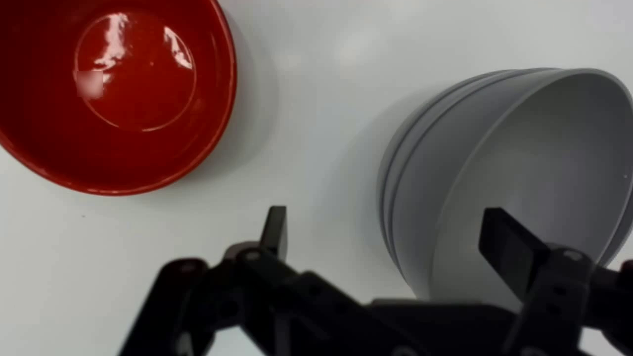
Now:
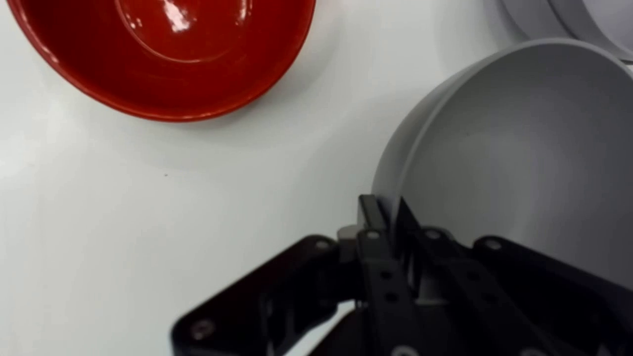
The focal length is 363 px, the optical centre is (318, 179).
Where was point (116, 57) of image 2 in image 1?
[56, 113]
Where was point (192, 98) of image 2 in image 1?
[109, 167]
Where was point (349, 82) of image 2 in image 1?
[268, 177]
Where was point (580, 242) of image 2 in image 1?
out of view
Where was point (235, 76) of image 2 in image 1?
[157, 154]
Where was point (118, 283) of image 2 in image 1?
[18, 295]
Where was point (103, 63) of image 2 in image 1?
[39, 119]
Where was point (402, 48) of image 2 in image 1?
[324, 160]
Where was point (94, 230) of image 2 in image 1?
[8, 246]
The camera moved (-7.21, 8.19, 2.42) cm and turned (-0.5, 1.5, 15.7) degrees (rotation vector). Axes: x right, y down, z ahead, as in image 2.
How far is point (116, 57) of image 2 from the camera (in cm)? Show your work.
Same point in image 1: (56, 113)
Lens distortion: small
Without the rotation = (56, 113) rotated by (0.5, -1.5, -15.7) degrees = (32, 185)
Parallax in y = 185 - 57 = 128 px
Pixels from centre = 185 - 179 = 6 px
Depth = (focal length × move down - pixels from centre × move ahead) / parallax = (363 × 8.19 - 6 × 2.42) / 128 = (2972.97 - 14.52) / 128 = 2958.45 / 128 = 23.1 cm
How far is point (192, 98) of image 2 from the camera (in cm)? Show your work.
Same point in image 1: (109, 167)
Lens distortion: small
Without the rotation = (109, 167) rotated by (0.5, -1.5, -15.7) degrees = (101, 223)
Parallax in y = 223 - 98 = 125 px
Pixels from centre = 223 - 179 = 44 px
Depth = (focal length × move down - pixels from centre × move ahead) / parallax = (363 × 8.19 - 44 × 2.42) / 125 = (2972.97 - 106.48) / 125 = 2866.49 / 125 = 22.9 cm
